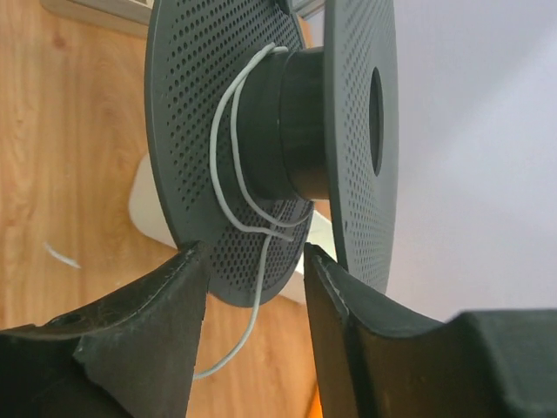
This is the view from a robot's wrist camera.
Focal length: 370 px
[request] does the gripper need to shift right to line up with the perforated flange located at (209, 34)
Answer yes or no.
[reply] no
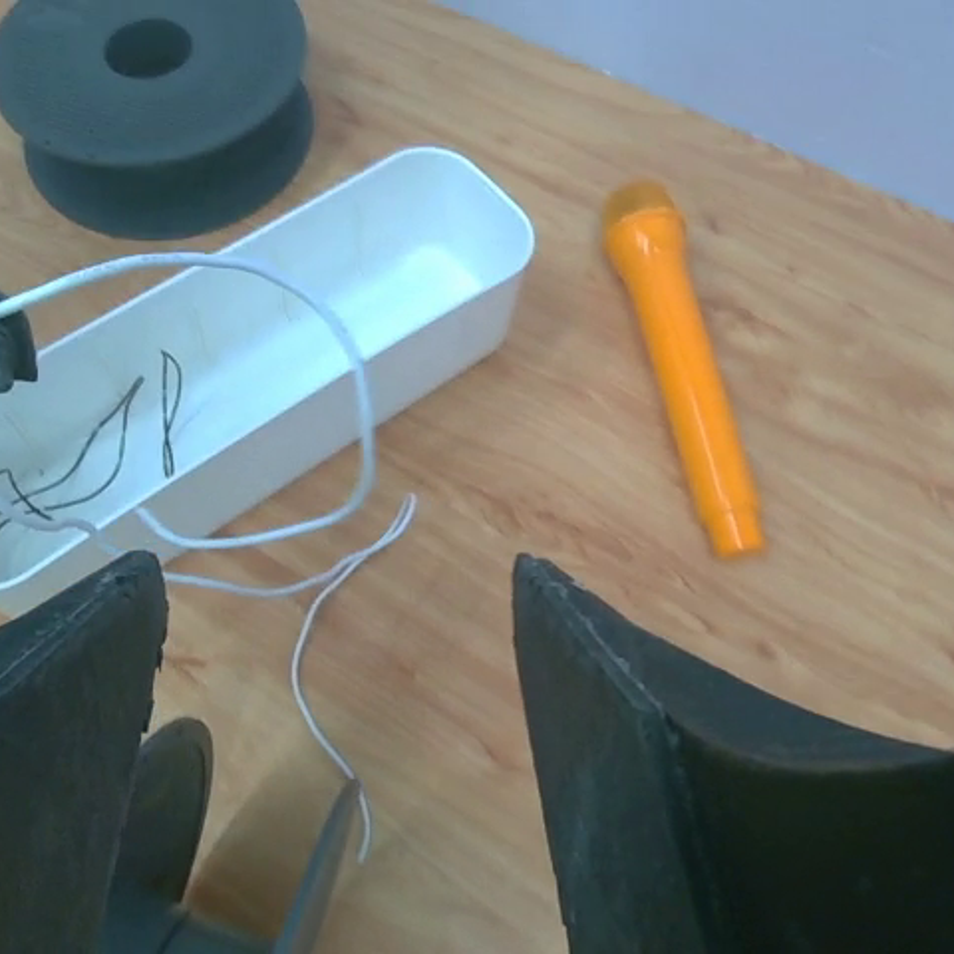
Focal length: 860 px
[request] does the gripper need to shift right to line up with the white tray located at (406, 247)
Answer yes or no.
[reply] yes
